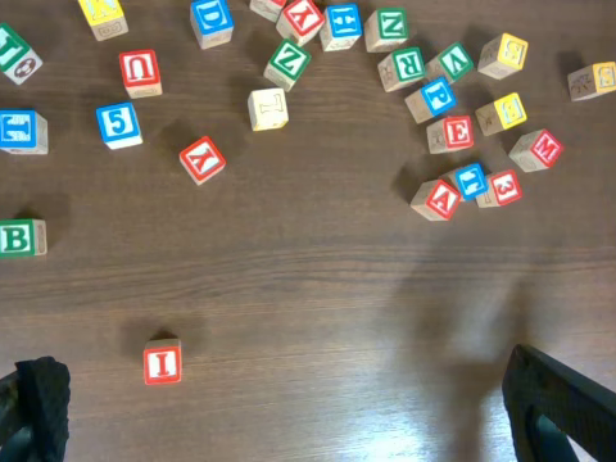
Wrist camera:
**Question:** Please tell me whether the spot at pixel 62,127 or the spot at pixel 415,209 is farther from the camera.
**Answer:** Farther: the spot at pixel 415,209

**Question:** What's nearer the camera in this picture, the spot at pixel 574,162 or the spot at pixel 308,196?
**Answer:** Closer: the spot at pixel 308,196

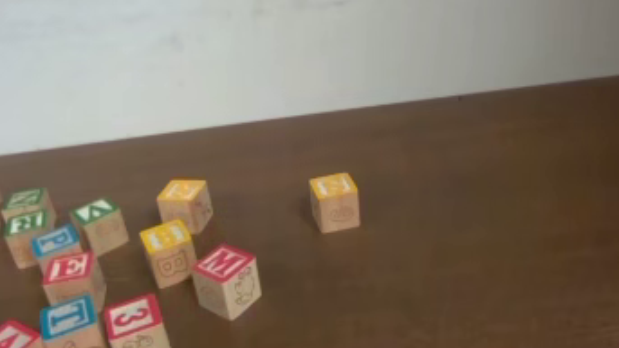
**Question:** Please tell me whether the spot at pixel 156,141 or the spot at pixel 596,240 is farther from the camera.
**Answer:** Farther: the spot at pixel 156,141

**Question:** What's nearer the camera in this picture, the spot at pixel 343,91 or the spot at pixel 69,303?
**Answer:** Closer: the spot at pixel 69,303

